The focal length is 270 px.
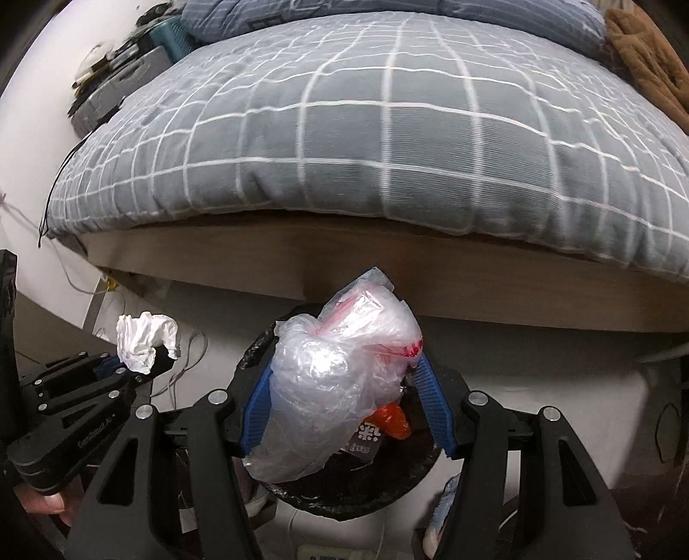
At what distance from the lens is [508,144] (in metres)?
0.11

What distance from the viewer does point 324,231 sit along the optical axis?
8.27 inches

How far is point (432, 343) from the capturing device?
0.54 metres

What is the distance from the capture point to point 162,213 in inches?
7.48

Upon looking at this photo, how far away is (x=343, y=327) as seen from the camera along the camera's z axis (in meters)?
0.09

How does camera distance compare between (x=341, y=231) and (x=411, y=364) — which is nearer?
(x=411, y=364)

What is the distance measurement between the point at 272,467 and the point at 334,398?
0.05 meters

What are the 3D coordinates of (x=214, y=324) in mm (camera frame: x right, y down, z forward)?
(-376, 119, 658)

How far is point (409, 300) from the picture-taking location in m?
0.30

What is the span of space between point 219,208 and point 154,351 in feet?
0.37

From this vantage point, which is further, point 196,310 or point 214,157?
point 196,310

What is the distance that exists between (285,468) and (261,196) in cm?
15.7

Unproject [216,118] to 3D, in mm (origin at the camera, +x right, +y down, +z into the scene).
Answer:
(-98, -119, 149)

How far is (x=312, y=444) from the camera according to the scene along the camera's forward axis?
8.5 centimetres

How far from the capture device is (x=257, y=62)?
21.6 centimetres

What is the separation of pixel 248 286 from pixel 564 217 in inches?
14.56

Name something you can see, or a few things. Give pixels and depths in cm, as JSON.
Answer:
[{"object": "orange-red scrap", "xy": [390, 420], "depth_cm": 35.6}]

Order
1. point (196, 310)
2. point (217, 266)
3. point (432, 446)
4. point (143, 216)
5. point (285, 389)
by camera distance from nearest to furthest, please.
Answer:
point (285, 389) < point (143, 216) < point (432, 446) < point (217, 266) < point (196, 310)
